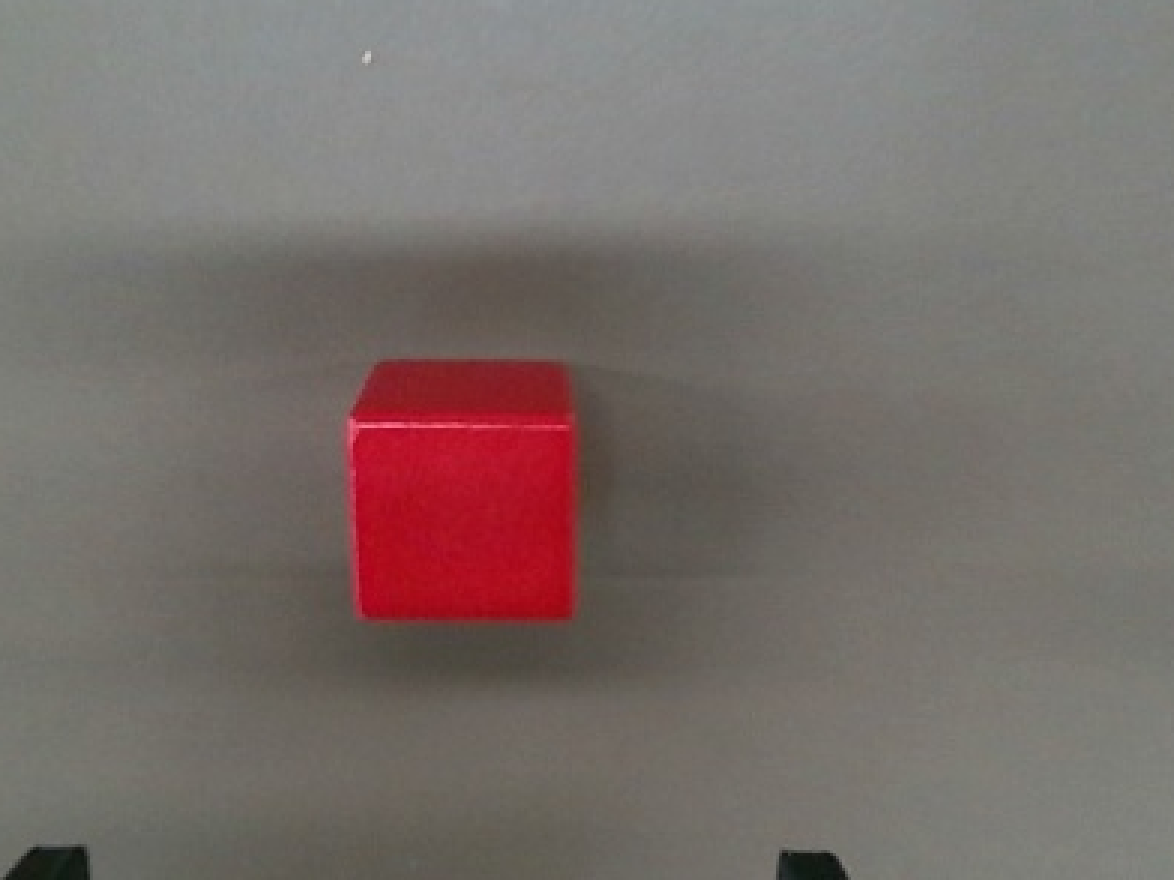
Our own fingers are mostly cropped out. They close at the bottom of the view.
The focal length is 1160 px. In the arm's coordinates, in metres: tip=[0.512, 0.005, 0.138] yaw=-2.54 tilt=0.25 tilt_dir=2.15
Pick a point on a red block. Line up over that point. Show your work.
Red block: pixel (462, 447)
Spot straight below the gripper: (464, 569)
Error right in the image ≈ 0.001 m
Error up in the image ≈ 0.028 m
Image right, in the arm's axes = (cos(yaw), sin(yaw)) = (cos(-2.54), sin(-2.54)) = (-0.824, -0.566)
Image up, in the arm's axes = (-sin(yaw), cos(yaw)) = (0.566, -0.824)
Move = error right * image right + error up * image up = 0.001 * (-0.824, -0.566) + 0.028 * (0.566, -0.824) = (0.015, -0.024) m
Target = tip + move = (0.512, 0.005) + (0.015, -0.024) = (0.527, -0.019) m
Distance to move = sqrt(0.015^2 + (-0.024)^2) = 0.028 m
Already lined up (within 0.02 m)? 0.028 >= 0.02, so no
